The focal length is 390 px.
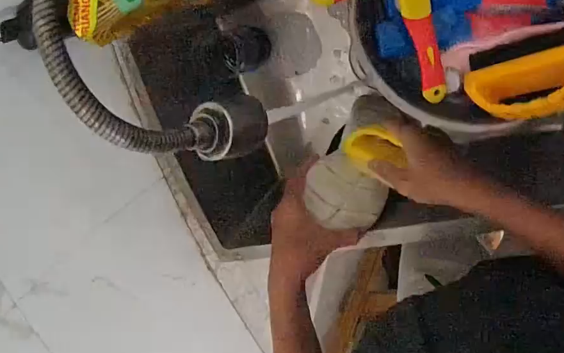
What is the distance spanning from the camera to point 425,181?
15.23 inches

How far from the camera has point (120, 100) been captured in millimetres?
556

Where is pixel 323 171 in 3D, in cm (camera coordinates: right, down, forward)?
(5.1, -0.7, 48.6)

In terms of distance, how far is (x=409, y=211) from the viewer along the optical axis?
48.6cm

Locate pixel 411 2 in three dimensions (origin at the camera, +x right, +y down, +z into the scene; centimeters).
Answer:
(9.8, -14.6, 29.0)

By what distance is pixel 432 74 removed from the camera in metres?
0.31

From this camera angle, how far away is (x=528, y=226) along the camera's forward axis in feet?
1.02

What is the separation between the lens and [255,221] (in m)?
0.64

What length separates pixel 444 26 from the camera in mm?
316

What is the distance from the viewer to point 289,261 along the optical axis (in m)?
0.41

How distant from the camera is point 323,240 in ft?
1.41
